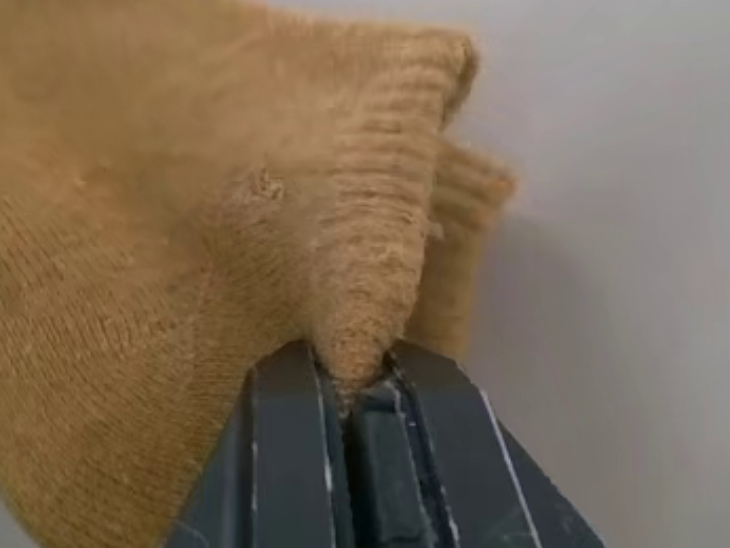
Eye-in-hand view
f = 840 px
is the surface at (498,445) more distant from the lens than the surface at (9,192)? no
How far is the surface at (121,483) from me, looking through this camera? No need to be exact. 10 cm
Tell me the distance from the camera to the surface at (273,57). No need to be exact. 13 cm
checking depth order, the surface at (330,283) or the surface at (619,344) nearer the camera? the surface at (330,283)
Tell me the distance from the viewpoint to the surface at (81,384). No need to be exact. 10 cm
